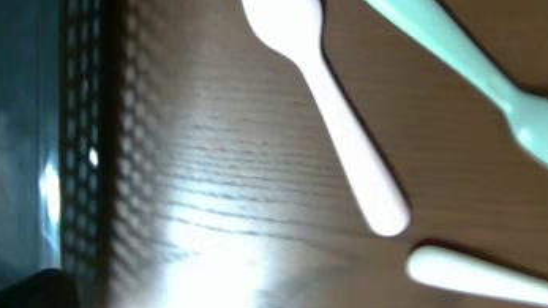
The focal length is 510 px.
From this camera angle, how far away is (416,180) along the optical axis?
267 millimetres

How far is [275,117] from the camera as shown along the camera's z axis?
26.0 cm

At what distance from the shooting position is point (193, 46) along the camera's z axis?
9.86 inches

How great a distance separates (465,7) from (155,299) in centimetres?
22.9

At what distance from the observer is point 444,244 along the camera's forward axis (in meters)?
0.279

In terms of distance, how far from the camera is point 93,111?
26.1 cm

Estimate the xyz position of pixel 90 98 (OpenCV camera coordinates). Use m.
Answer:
(-0.089, -0.027, 0.257)

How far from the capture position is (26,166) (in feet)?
0.896

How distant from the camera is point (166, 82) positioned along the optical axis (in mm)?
257

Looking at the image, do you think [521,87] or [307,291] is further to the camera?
[307,291]

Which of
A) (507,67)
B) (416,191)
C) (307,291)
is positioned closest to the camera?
(507,67)

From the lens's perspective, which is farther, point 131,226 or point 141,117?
point 131,226

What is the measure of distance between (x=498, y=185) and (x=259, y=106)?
133 mm

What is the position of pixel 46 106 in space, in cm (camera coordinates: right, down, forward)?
(-11.0, -2.3, 25.7)

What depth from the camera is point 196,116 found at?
0.861 ft

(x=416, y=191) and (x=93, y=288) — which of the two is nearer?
(x=416, y=191)

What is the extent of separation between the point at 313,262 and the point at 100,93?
0.144 m

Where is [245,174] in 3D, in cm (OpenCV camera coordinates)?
(-1.4, 1.1, 27.1)

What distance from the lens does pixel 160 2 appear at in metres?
0.244

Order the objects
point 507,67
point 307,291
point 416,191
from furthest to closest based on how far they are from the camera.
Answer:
1. point 307,291
2. point 416,191
3. point 507,67

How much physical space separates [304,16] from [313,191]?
0.301 feet

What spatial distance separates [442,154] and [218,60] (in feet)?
0.406

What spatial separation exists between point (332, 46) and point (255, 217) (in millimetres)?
100
